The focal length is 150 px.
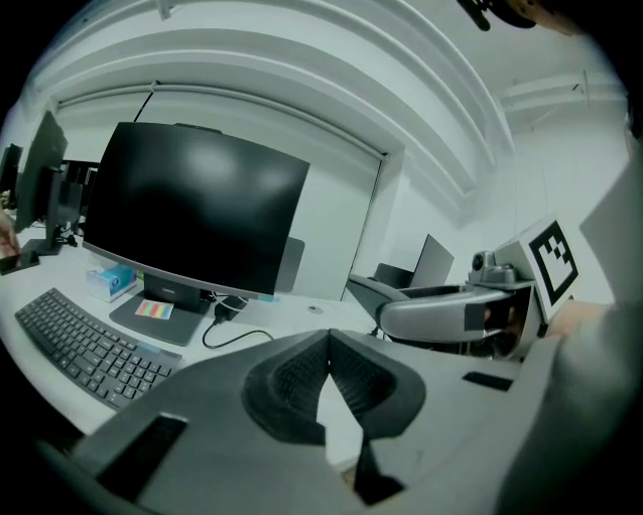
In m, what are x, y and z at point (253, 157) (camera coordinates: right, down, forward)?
(-0.140, -0.205, 0.265)

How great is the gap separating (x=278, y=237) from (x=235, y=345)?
26.3 centimetres

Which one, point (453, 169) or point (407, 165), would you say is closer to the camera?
point (407, 165)

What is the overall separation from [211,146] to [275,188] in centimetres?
16.7

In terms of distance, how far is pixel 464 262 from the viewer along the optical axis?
3.984 feet

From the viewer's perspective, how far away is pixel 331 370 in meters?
0.10

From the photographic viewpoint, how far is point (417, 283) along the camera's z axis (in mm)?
744

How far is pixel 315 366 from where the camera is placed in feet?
0.28

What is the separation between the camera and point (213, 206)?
253 mm

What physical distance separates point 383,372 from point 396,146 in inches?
48.05

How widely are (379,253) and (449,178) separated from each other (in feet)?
3.57

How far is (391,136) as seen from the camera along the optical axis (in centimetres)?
76.3

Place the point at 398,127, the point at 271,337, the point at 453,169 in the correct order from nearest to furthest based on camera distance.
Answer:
the point at 271,337 → the point at 398,127 → the point at 453,169

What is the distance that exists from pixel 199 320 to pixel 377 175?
4.086 ft

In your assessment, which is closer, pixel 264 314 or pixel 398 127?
pixel 264 314

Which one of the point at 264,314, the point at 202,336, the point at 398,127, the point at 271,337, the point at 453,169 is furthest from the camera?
the point at 453,169

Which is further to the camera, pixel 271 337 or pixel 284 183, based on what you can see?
pixel 271 337

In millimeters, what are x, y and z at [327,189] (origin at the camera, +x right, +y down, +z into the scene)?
(34, -419, 895)

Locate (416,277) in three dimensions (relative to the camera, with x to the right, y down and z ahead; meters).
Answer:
(0.495, 0.106, 0.713)

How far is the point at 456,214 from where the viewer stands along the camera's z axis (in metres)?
1.15

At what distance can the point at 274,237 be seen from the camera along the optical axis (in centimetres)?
30.6

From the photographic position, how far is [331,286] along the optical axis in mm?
1039

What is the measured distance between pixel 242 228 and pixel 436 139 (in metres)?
1.39
